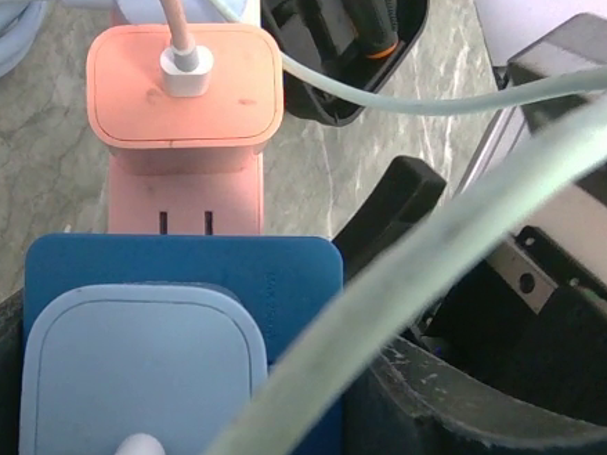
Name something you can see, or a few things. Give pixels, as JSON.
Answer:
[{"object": "blue plug", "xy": [185, 280]}]

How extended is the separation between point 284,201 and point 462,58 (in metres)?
0.25

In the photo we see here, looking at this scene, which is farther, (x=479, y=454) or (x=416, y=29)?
(x=416, y=29)

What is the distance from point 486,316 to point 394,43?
0.692ft

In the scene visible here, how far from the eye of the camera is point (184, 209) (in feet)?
0.50

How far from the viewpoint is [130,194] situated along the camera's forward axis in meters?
0.15

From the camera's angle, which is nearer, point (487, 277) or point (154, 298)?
point (154, 298)

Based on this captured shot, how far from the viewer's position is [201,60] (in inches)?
4.80

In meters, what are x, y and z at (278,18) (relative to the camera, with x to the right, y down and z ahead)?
(-0.013, -0.108, 0.308)

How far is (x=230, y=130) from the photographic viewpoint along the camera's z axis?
0.13 m

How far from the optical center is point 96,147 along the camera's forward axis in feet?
0.82

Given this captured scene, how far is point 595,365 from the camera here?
0.517ft

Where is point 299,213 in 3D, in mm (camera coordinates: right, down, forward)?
(-4, -8, 366)

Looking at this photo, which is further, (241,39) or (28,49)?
(28,49)

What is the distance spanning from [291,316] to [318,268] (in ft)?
0.03

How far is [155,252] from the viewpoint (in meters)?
0.11

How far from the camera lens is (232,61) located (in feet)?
0.42

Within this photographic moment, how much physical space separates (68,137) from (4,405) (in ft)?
0.54
